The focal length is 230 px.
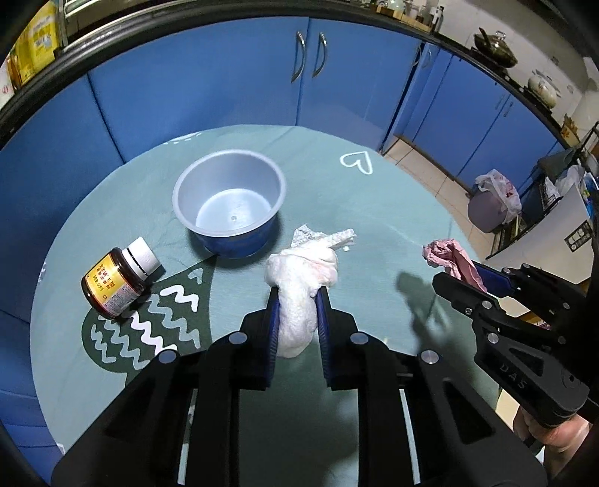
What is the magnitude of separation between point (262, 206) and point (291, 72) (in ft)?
1.08

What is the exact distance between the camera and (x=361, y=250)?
0.21 meters

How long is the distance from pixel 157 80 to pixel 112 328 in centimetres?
28.7

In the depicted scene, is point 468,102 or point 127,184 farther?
point 468,102

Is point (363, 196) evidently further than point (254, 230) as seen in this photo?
Yes

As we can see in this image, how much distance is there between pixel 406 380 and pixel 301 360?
4.23 inches

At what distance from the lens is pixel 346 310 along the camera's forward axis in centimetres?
17.7

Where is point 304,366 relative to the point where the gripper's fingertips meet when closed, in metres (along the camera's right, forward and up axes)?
(0.005, 0.022, -0.058)

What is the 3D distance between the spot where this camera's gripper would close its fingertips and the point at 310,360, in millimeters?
60

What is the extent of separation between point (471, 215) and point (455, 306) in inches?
53.08

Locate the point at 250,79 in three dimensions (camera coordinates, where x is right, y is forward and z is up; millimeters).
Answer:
(-80, 311, 269)

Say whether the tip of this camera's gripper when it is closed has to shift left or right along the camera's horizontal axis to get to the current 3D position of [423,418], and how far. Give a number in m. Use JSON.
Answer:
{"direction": "right", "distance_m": 0.037}

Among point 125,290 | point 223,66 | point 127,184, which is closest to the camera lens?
point 125,290

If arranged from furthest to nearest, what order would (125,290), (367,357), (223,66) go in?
(223,66)
(125,290)
(367,357)

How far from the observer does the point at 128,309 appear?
153 millimetres

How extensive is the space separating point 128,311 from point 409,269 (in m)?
0.26

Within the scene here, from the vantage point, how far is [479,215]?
102.6 centimetres

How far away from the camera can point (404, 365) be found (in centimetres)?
6.6

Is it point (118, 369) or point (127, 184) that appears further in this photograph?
point (127, 184)

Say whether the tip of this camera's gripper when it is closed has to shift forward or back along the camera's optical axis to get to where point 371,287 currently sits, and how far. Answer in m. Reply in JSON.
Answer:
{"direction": "forward", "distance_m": 0.059}

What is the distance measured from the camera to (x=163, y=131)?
0.26 m

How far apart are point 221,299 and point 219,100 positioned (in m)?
0.30

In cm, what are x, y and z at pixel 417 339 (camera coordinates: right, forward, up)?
(10.3, 16.8, -8.5)

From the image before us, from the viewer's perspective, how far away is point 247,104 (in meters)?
0.35

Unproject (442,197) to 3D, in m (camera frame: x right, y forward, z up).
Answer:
(0.841, 1.146, 0.254)

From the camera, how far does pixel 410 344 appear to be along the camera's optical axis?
16.6 cm

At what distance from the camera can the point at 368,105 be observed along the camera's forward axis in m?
0.69
